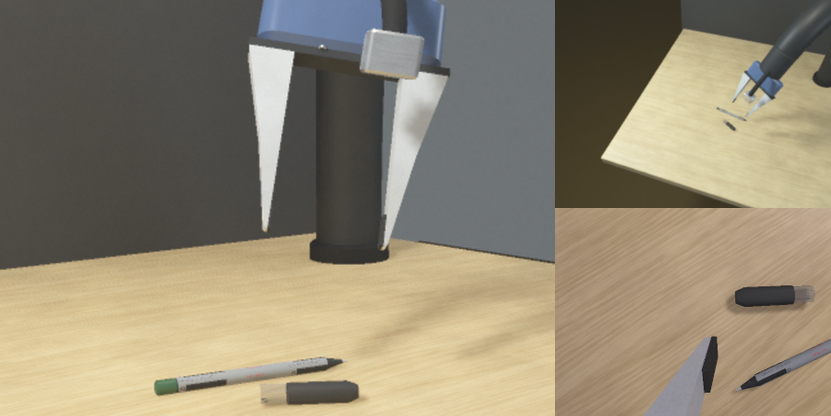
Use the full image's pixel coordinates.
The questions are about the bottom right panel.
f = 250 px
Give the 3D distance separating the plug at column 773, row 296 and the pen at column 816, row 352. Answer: roughly 0.051 metres
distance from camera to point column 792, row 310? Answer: roughly 0.176 metres
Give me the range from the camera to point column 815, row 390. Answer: roughly 0.177 metres
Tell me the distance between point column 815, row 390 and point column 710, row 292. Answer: roughly 0.107 metres
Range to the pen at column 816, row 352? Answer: roughly 0.167 metres
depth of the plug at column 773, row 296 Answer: roughly 0.165 metres
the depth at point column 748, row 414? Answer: roughly 0.181 metres
